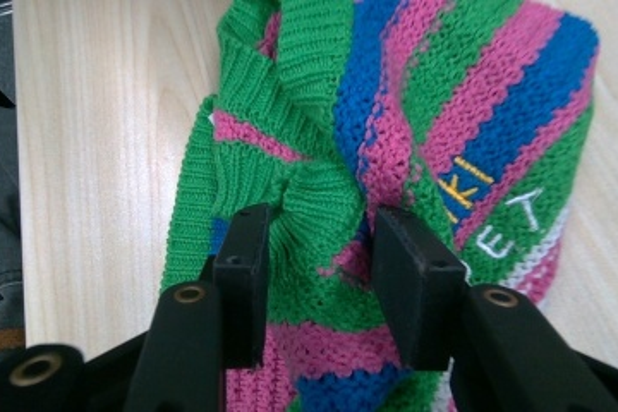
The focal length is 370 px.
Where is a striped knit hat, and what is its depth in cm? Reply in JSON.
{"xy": [361, 72], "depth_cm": 10.5}
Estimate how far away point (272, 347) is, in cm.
11.3
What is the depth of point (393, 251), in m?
0.079
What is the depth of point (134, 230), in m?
0.142
